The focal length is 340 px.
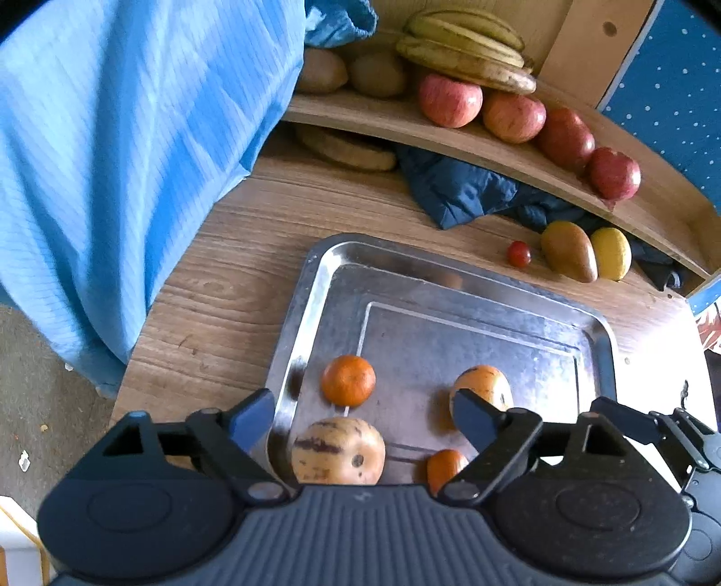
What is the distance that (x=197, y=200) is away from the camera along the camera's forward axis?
8.37 inches

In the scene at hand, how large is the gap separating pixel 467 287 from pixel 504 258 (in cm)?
6.9

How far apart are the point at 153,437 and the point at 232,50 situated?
259 mm

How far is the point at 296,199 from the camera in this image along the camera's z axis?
11.31 inches

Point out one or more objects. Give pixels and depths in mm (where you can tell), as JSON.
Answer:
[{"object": "speckled tan fruit", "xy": [338, 451], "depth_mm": 150}, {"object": "yellow-orange fruit", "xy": [485, 388]}, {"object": "metal tray", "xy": [451, 280], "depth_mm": 261}]

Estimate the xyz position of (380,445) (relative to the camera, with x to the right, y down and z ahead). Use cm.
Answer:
(0.9, 7.5, 16.7)

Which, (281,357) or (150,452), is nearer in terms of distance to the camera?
(150,452)

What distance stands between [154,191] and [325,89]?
18.3cm

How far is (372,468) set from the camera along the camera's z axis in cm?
16.0

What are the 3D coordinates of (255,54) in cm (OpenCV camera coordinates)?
(-8.4, -19.4, 19.3)

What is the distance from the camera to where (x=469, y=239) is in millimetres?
301

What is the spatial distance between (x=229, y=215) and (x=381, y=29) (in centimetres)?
24.9

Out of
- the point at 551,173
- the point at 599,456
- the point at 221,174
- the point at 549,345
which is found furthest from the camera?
the point at 551,173

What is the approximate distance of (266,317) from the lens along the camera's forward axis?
0.226 meters

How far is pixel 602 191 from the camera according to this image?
28.2 cm

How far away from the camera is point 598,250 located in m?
0.297

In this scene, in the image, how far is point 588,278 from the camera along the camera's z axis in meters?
0.277

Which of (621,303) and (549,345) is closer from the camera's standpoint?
(549,345)
